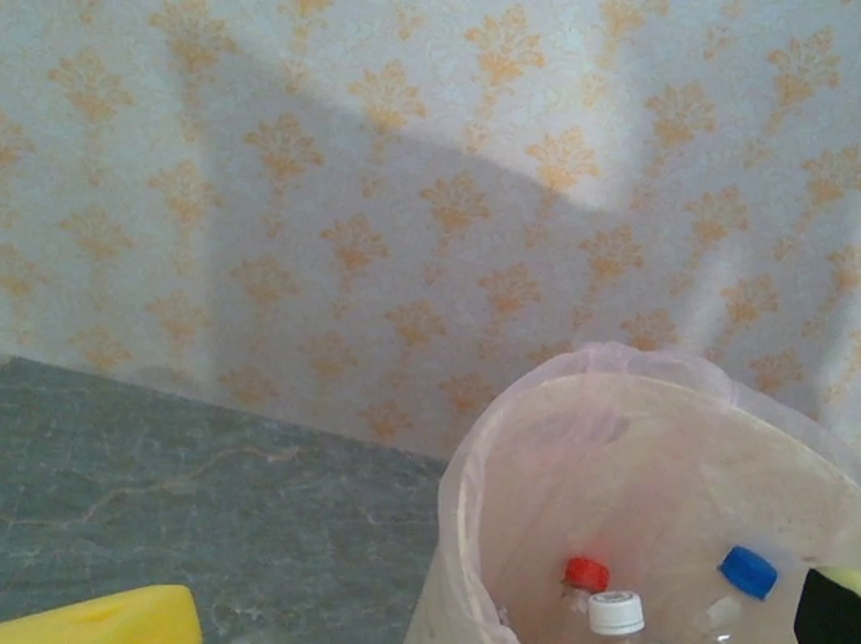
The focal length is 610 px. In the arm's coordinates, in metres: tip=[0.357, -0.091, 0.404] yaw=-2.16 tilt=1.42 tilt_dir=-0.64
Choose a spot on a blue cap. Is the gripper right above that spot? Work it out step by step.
Blue cap: at (746, 568)
Going straight down, the gripper lands: below the image
Gap right in the image ≈ 0.218 m
Gap up in the image ≈ 0.178 m
Image right, in the arm's axes = (cos(yaw), sin(yaw)) = (cos(-2.16), sin(-2.16)) = (-0.556, -0.831)
Image up, in the arm's axes = (-sin(yaw), cos(yaw)) = (0.831, -0.556)
Move = gap right · image right + gap up · image up = 0.218 · (-0.556, -0.831) + 0.178 · (0.831, -0.556) = (0.027, -0.280) m
New position = tip + move = (0.357, -0.091) + (0.027, -0.280) = (0.384, -0.371) m
Distance to move = √(0.027² + (-0.280)²) = 0.281 m
Lined up (within 0.02 m)? 0.281 ≥ 0.02, so no
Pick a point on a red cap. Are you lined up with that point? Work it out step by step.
Red cap: at (586, 574)
Going straight down, the gripper lands: below the image
Gap right in the image ≈ 0.151 m
Gap up in the image ≈ 0.208 m
Image right, in the arm's axes = (cos(yaw), sin(yaw)) = (cos(-2.16), sin(-2.16)) = (-0.556, -0.831)
Image up, in the arm's axes = (-sin(yaw), cos(yaw)) = (0.831, -0.556)
Move = gap right · image right + gap up · image up = 0.151 · (-0.556, -0.831) + 0.208 · (0.831, -0.556) = (0.089, -0.241) m
New position = tip + move = (0.357, -0.091) + (0.089, -0.241) = (0.446, -0.332) m
Distance to move = √(0.089² + (-0.241)²) = 0.257 m
Lined up (within 0.02 m)? 0.257 ≥ 0.02, so no
